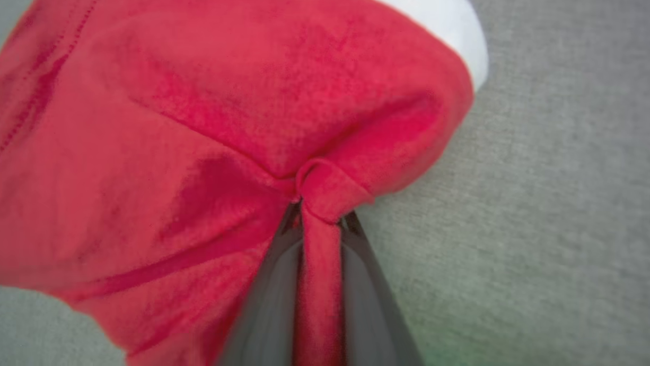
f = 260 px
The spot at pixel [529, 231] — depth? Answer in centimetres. 9.2 cm
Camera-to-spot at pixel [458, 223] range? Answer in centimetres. 9.6 cm
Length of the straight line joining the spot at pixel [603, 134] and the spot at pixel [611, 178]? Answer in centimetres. 1.8 cm
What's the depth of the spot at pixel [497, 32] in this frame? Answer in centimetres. 11.4 cm
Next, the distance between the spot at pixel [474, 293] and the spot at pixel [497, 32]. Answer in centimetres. 11.2 cm
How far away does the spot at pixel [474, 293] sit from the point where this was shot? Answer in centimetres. 9.0 cm
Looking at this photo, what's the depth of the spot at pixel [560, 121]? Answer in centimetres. 10.0 cm
